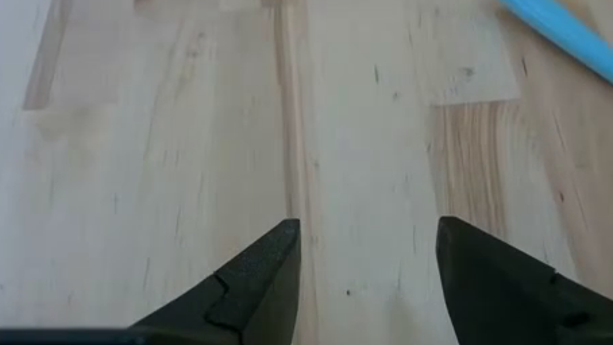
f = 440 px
**Question:** Checking: how far is the point at 543,258 from my camera right now? I need it in cm. Leave out the unit.
**Answer:** 15

**Question:** Checking: how far is the point at 335,209 from my camera right now? I need it in cm. Leave out the unit.
**Answer:** 17

**Question:** Checking: how far is the point at 390,209 from my camera right now? I need it in cm. Leave out the unit.
**Answer:** 16

**Question:** Checking: how far is the point at 170,220 from my camera right now? I need it in cm. Leave out the unit.
**Answer:** 17

**Question:** Checking: how far is the point at 532,183 from my camera right now? I need it in cm. Leave out the unit.
**Answer:** 16

